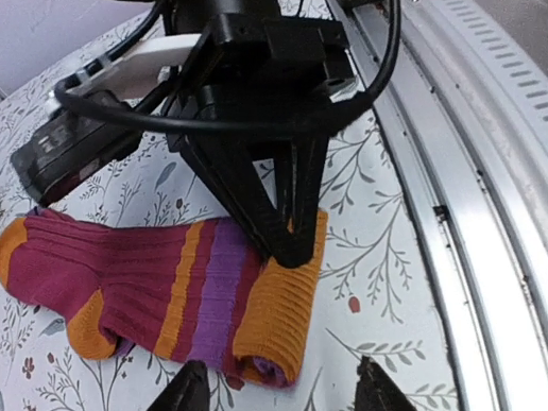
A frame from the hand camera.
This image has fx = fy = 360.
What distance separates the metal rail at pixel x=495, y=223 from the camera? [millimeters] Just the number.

159

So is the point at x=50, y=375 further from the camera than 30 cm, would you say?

no

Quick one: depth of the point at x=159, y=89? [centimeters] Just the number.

15.0

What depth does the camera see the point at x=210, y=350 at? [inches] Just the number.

6.6

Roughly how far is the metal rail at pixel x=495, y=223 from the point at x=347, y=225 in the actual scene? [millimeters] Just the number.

78

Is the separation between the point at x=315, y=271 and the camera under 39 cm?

yes

